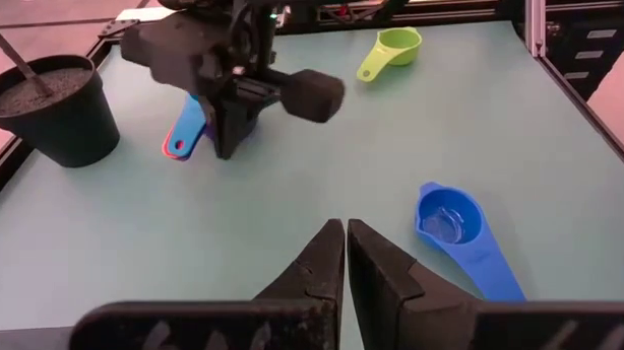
Report the depth value at point (429, 206).
around 12.4 in
Say the depth of point (26, 292).
around 12.0 in
Tell me the distance from the camera to point (614, 294).
around 10.7 in
What's the distance to point (262, 243) from the camera position?
around 12.8 in
